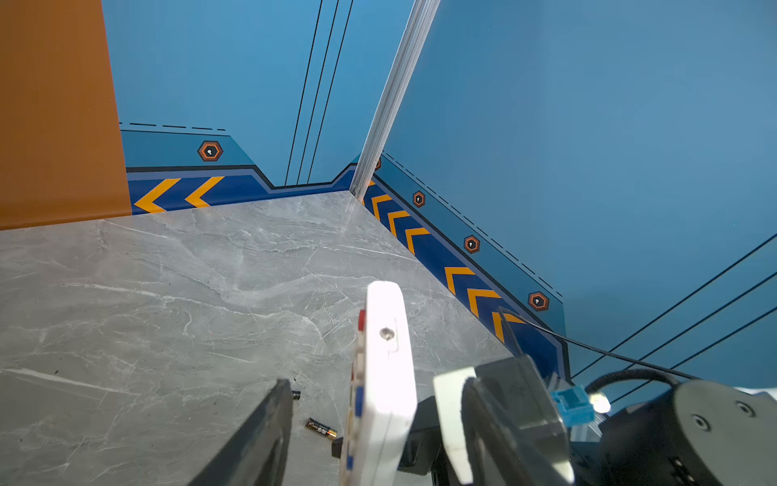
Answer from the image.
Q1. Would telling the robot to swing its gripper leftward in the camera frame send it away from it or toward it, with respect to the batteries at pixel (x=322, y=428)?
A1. toward it

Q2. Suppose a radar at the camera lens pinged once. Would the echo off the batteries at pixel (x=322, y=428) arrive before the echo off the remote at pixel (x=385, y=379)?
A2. no

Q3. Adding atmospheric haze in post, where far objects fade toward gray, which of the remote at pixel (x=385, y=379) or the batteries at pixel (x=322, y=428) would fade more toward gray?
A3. the batteries

